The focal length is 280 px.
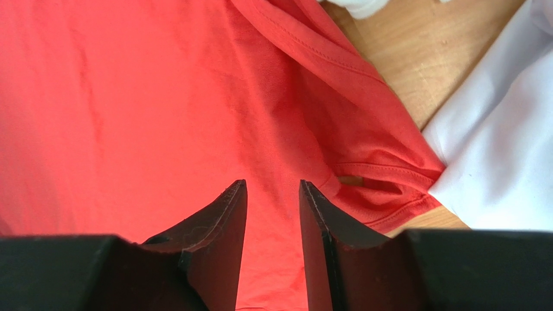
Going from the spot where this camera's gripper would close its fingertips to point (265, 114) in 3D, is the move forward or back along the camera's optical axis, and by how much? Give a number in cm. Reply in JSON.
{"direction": "forward", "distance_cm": 5.2}

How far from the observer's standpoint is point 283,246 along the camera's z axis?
26.0cm

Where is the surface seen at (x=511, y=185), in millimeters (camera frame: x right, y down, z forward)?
(116, 15, 133)

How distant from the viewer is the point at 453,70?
0.526 ft

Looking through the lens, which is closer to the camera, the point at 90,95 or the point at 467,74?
the point at 467,74

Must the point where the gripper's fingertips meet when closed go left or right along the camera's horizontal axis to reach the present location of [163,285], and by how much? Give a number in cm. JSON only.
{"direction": "left", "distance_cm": 2.0}

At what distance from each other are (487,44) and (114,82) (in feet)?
0.94

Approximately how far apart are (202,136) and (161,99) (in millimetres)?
50

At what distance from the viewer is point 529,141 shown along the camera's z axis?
120mm

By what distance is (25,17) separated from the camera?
0.27 meters

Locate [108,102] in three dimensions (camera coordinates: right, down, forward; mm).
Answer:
(-160, -51, 270)

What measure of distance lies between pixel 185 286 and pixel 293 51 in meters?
0.14

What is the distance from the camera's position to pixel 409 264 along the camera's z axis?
0.04 m

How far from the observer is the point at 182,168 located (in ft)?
0.87

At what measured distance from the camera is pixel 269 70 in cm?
19.1

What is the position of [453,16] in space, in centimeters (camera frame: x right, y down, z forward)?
(10.0, -7.6, 15.2)

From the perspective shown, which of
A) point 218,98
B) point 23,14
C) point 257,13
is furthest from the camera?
point 23,14

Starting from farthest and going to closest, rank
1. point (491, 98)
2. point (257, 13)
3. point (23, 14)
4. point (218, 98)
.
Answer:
1. point (23, 14)
2. point (218, 98)
3. point (257, 13)
4. point (491, 98)

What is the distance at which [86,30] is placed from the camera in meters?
0.25

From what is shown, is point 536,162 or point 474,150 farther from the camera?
point 474,150

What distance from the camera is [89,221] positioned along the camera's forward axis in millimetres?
353

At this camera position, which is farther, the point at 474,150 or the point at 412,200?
the point at 412,200

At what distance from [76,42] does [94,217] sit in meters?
0.21

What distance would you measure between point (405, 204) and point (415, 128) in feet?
0.17

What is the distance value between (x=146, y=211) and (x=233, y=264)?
0.770 feet

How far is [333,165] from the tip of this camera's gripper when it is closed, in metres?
0.07

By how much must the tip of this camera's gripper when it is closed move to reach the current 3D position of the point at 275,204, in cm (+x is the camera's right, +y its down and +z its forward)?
(0.3, 2.6, 9.1)
